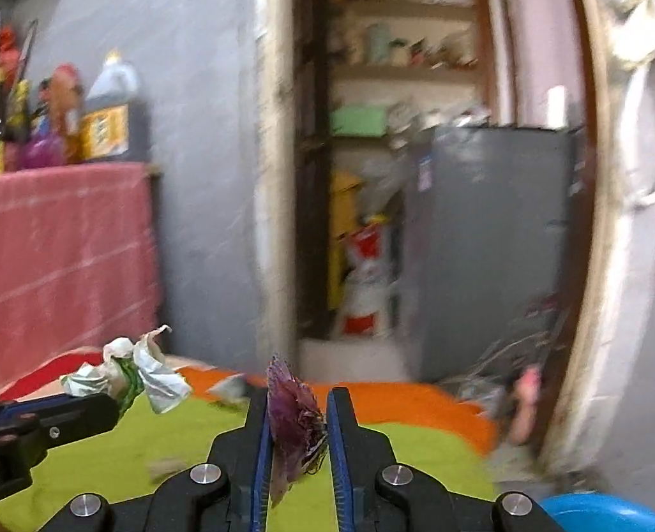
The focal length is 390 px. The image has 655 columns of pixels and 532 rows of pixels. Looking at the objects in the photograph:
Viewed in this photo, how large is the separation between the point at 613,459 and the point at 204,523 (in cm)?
101.9

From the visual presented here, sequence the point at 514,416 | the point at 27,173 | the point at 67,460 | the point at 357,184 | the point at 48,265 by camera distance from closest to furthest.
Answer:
the point at 67,460 → the point at 27,173 → the point at 48,265 → the point at 514,416 → the point at 357,184

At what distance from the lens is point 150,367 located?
164 mm

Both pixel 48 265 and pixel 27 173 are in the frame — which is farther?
pixel 48 265

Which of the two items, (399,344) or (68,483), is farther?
(399,344)

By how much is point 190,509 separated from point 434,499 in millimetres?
46

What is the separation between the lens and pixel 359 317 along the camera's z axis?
166.2 cm

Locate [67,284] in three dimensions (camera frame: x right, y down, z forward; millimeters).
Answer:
(-361, 19, 462)

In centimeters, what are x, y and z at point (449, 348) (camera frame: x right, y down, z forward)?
(36.7, 24.0, 111.4)

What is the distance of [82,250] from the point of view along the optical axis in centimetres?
49.1

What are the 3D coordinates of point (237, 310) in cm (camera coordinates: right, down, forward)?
(-18.3, 9.0, 77.7)

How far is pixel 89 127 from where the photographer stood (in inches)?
24.72

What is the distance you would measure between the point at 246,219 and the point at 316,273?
86.6cm

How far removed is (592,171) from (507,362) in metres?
0.60

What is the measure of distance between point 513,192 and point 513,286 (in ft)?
0.89

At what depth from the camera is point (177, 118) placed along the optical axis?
0.69m

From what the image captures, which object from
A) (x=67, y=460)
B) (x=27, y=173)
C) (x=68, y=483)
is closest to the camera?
(x=68, y=483)

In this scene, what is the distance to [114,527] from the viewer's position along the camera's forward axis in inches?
2.16

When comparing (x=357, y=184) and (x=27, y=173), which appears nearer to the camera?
(x=27, y=173)

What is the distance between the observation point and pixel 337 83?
6.068ft

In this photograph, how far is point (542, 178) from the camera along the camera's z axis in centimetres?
98.8

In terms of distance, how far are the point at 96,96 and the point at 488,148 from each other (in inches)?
37.87

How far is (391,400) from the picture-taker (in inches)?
13.53
